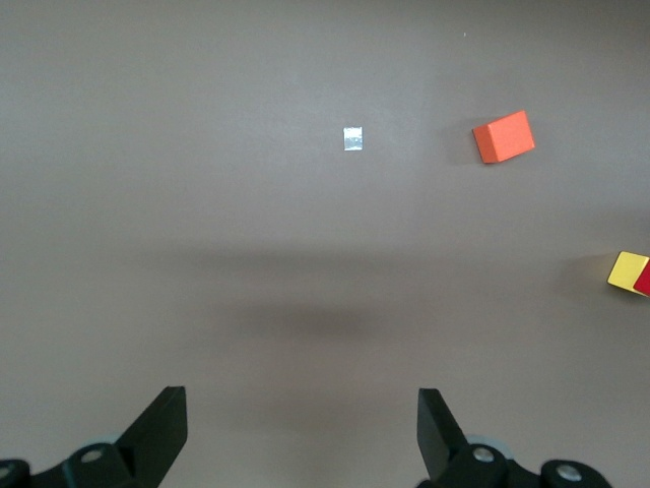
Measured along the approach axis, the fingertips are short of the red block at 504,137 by 33.8 centimetres.
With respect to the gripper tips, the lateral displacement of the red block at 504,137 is 22.8 centimetres right.
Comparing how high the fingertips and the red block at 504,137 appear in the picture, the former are lower.
